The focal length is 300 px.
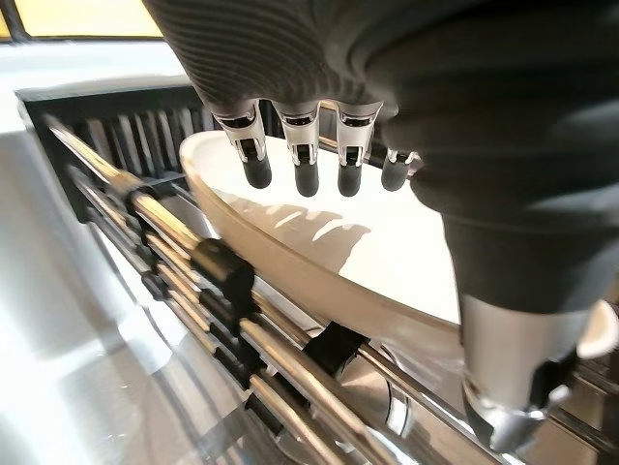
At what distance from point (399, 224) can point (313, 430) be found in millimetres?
168

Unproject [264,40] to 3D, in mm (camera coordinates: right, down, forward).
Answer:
(-11, -46, 67)

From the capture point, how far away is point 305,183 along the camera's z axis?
182mm

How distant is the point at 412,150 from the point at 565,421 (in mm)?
171

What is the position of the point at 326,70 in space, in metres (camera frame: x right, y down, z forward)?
(0.003, -0.044, 0.075)

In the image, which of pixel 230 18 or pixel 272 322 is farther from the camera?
pixel 272 322

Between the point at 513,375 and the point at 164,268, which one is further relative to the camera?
the point at 164,268

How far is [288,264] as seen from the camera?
109mm

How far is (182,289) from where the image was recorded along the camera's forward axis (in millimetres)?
152

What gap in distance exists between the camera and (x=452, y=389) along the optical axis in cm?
16.1

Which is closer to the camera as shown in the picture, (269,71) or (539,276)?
(539,276)

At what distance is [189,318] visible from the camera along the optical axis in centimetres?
15.9

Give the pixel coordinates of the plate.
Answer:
[386, 252]

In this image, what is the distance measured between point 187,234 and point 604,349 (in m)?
0.17

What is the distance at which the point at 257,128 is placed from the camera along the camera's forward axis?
13.8 centimetres

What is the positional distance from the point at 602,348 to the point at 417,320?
0.267 feet

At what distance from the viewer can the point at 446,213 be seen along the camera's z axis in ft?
0.20

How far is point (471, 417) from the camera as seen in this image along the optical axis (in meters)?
0.08
